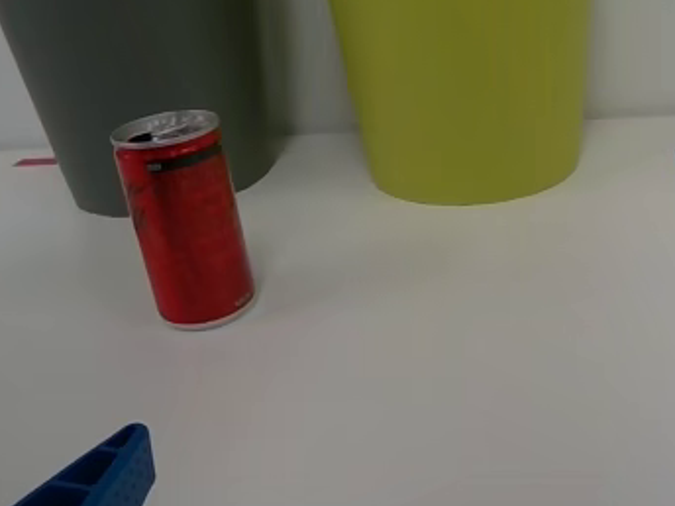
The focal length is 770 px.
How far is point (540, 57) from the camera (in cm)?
48.2
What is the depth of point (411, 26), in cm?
46.5
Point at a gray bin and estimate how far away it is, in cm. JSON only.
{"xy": [106, 2], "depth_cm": 48.2}
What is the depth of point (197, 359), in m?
0.379
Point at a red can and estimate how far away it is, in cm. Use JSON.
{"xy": [177, 185], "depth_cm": 36.5}
